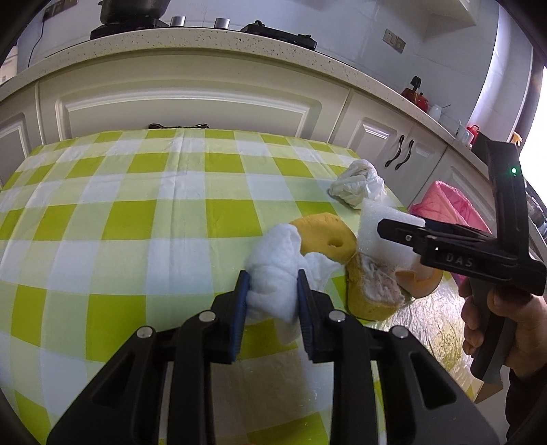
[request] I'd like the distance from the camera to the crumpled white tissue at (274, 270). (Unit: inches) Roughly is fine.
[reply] approximately 4 inches
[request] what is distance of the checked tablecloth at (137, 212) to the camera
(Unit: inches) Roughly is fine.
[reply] approximately 8 inches
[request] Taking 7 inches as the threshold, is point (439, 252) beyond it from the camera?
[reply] no
